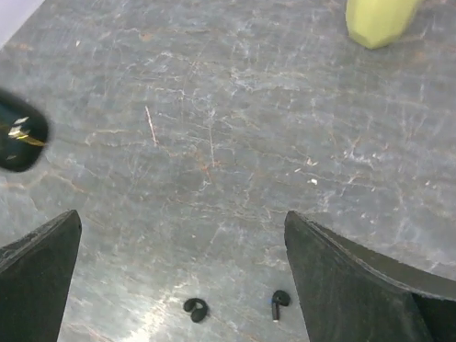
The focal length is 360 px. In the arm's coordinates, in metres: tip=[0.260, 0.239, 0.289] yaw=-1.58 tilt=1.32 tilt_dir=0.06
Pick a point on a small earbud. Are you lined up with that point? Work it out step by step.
Small earbud: at (281, 299)
Going straight down, the gripper lands at: (247, 293)
Error right in the image ≈ 0.035 m
Error up in the image ≈ -0.008 m
Image right, in the arm's axes = (cos(yaw), sin(yaw)) = (cos(-1.58), sin(-1.58)) = (-0.009, -1.000)
Image up, in the arm's axes = (-sin(yaw), cos(yaw)) = (1.000, -0.009)
Move = error right * image right + error up * image up = 0.035 * (-0.009, -1.000) + (-0.008) * (1.000, -0.009) = (-0.008, -0.035) m
Target = tip + move = (0.260, 0.239) + (-0.008, -0.035) = (0.252, 0.204) m
Distance to move = sqrt((-0.008)^2 + (-0.035)^2) = 0.036 m
Lined up (within 0.02 m)? 0.036 >= 0.02, so no
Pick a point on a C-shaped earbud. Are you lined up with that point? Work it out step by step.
C-shaped earbud: at (198, 306)
Going straight down, the gripper lands at: (247, 293)
Error right in the image ≈ -0.056 m
Error up in the image ≈ -0.012 m
Image right, in the arm's axes = (cos(yaw), sin(yaw)) = (cos(-1.58), sin(-1.58)) = (-0.009, -1.000)
Image up, in the arm's axes = (-sin(yaw), cos(yaw)) = (1.000, -0.009)
Move = error right * image right + error up * image up = -0.056 * (-0.009, -1.000) + (-0.012) * (1.000, -0.009) = (-0.011, 0.056) m
Target = tip + move = (0.260, 0.239) + (-0.011, 0.056) = (0.249, 0.295) m
Distance to move = sqrt((-0.011)^2 + 0.056^2) = 0.057 m
Lined up (within 0.02 m)? 0.057 >= 0.02, so no
